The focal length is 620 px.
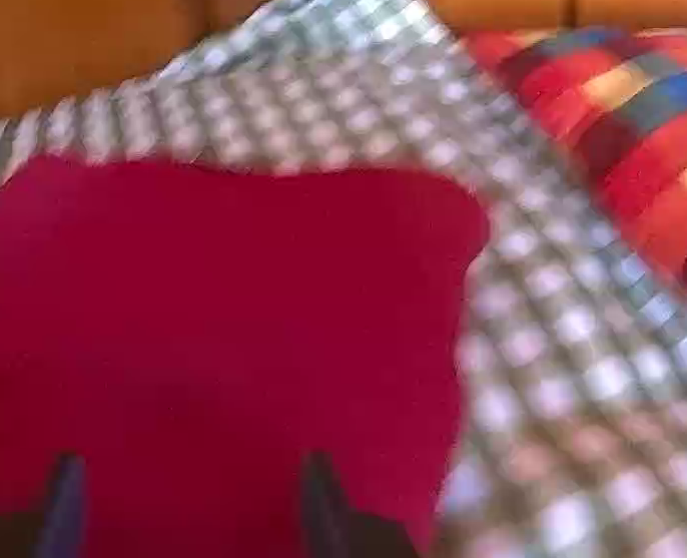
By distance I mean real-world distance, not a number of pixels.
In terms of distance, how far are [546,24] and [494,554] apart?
0.503 metres

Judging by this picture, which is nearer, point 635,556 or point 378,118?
point 635,556

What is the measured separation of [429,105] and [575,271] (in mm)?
159

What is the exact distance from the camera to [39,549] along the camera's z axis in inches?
2.94

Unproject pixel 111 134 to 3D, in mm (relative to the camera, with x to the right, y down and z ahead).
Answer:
(-143, -93, 360)

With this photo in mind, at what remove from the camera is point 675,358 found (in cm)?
24.2

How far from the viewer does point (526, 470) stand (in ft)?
0.648

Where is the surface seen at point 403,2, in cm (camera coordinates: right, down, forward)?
(5.7, -21.9, 45.7)

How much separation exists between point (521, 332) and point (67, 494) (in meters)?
0.198

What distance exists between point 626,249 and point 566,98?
0.114 metres

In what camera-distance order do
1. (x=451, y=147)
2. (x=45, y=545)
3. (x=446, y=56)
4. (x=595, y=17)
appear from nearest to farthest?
1. (x=45, y=545)
2. (x=451, y=147)
3. (x=446, y=56)
4. (x=595, y=17)

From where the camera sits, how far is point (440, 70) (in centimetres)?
42.1

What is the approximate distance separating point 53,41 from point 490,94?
0.329m

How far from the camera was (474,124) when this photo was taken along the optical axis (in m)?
0.370

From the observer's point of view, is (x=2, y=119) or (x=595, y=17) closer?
(x=2, y=119)

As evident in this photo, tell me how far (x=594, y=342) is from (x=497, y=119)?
0.179m

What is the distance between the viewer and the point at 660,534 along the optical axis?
17.3 cm

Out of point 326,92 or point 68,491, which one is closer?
point 68,491

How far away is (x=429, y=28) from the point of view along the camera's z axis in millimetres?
453

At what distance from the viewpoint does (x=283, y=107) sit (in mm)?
380

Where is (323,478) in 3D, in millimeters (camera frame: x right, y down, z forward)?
(-3, 36, 108)

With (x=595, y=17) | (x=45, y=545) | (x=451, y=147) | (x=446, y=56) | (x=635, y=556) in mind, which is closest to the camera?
(x=45, y=545)

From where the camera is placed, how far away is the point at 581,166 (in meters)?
0.323
